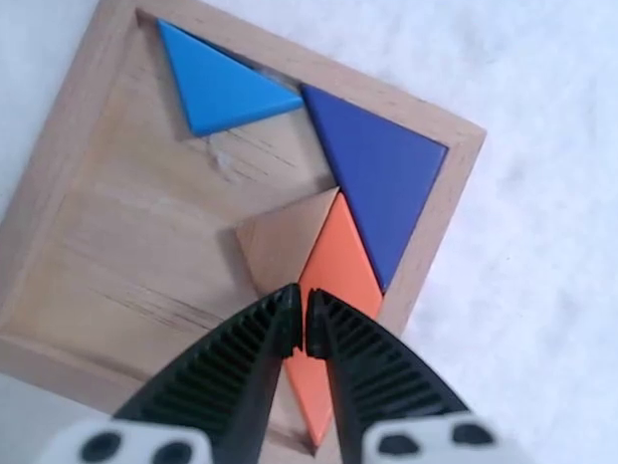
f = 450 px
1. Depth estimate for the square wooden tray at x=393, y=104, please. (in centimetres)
13.7 cm
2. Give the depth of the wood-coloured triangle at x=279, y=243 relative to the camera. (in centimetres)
13.4 cm
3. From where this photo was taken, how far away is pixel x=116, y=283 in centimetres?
13.9 cm
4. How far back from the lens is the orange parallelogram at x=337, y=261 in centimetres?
13.6 cm
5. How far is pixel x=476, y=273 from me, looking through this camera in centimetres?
14.8 cm
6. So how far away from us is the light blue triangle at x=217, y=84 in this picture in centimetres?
13.3 cm
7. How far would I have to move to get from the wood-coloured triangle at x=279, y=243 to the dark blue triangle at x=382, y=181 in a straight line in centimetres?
3.6 cm
